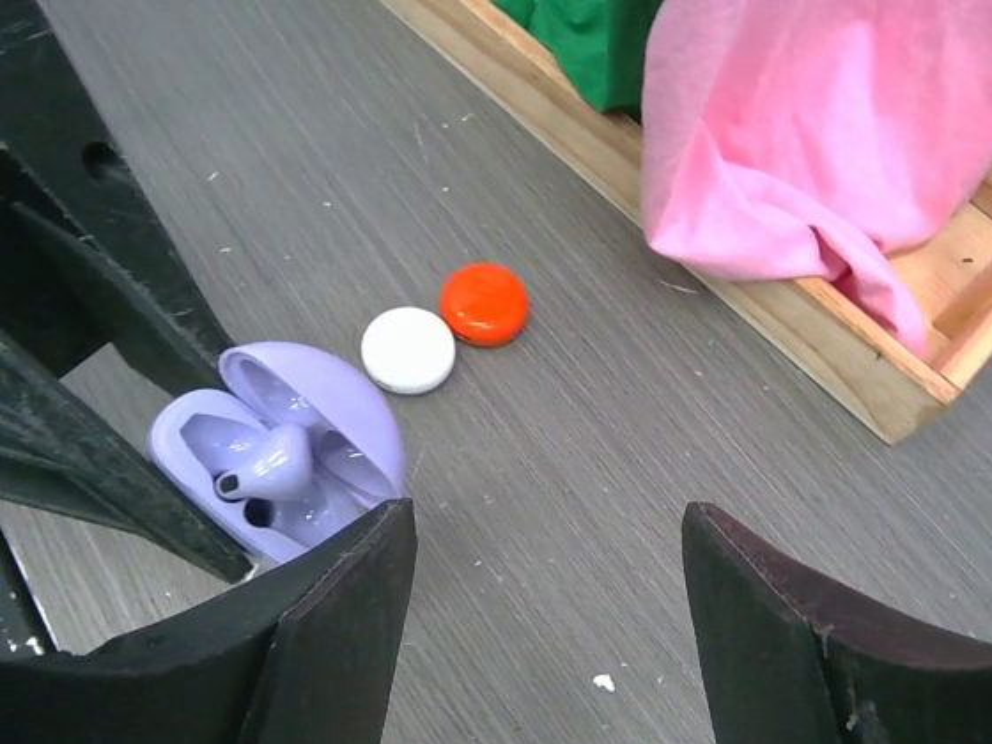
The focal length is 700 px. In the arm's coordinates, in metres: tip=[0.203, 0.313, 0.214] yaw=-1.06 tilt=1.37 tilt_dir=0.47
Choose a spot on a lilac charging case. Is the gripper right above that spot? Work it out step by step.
Lilac charging case: at (280, 381)
Where the gripper would land: (481, 670)
Error right in the picture ≈ -0.057 m
Error up in the picture ≈ 0.021 m
Picture right, in the arm's axes = (cos(yaw), sin(yaw)) = (cos(-1.06), sin(-1.06)) = (0.489, -0.872)
Picture up, in the arm's axes = (-sin(yaw), cos(yaw)) = (0.872, 0.489)
Move = error right * picture right + error up * picture up = -0.057 * (0.489, -0.872) + 0.021 * (0.872, 0.489) = (-0.010, 0.060) m
Goal = tip + move = (0.203, 0.313) + (-0.010, 0.060) = (0.193, 0.373) m
Length of the move = sqrt((-0.010)^2 + 0.060^2) = 0.061 m
Lined up (within 0.02 m)? 0.061 >= 0.02, so no
